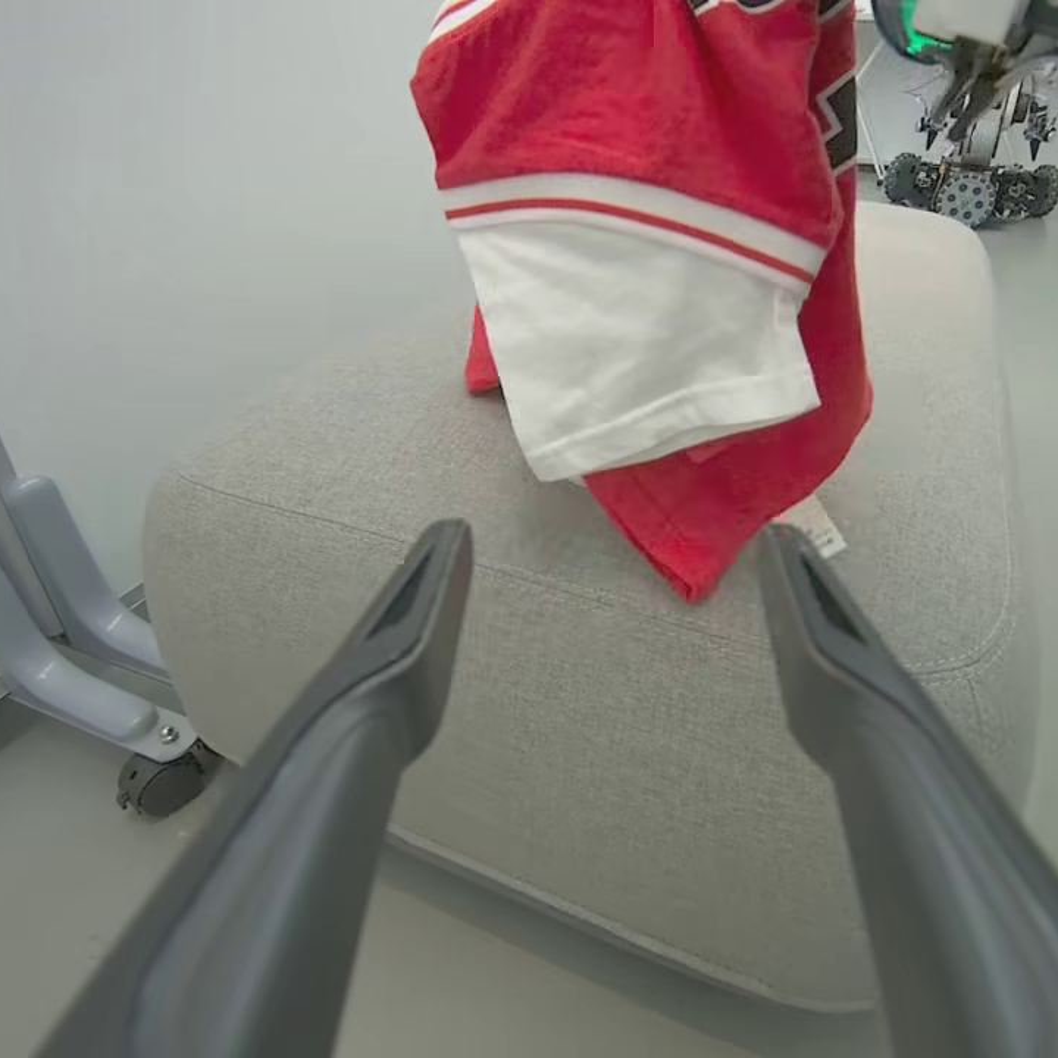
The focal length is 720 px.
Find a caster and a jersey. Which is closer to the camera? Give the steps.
Caster: at (157, 783), depth ≈ 58.8 cm
Jersey: at (634, 119), depth ≈ 25.0 cm
Comparison: 25.0 < 58.8
Answer: jersey
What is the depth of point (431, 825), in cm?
44.5
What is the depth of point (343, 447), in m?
0.437
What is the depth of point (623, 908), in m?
0.404
